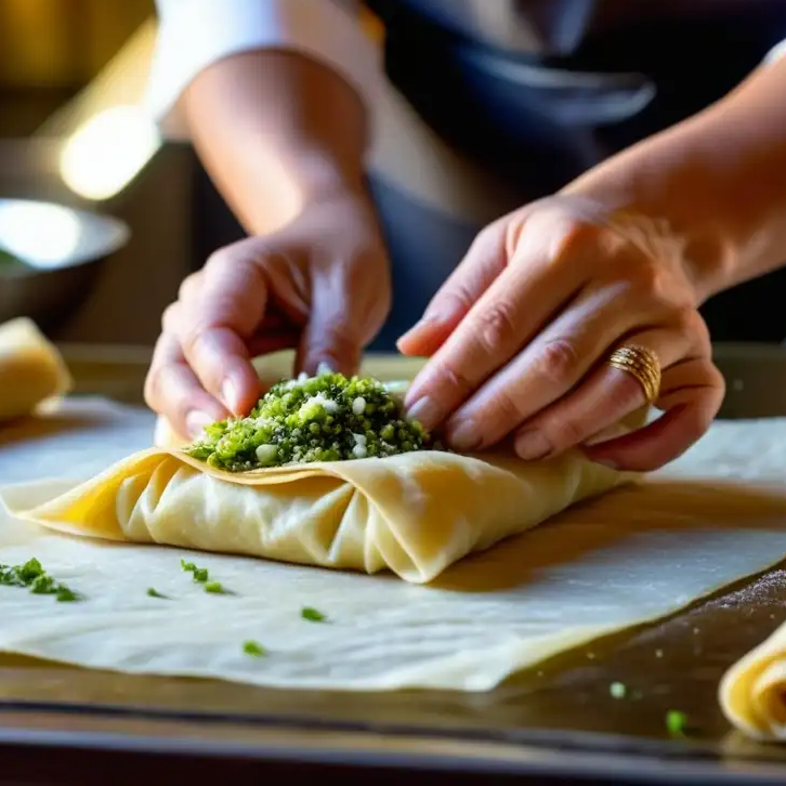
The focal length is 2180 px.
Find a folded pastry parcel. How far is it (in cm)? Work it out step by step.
Position in the image: (317, 506)
Opposite edges: (8, 506), (624, 479)
Span in the image = √((624 - 8)² + (506 - 479)²) = 617 px
Actual span ≈ 16.5 cm
Distance = focal length × actual span / span in the image = 2180 × 16.5 / 617 = 58.3 cm
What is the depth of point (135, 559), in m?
0.59
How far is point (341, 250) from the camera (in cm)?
68.5
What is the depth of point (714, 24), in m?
0.80
